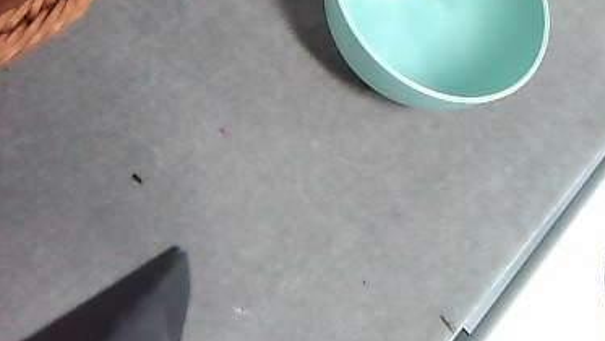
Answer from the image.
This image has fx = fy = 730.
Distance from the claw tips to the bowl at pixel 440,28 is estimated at 0.30 meters.
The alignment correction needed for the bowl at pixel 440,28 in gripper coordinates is 0.02 meters to the right and 0.04 meters down.
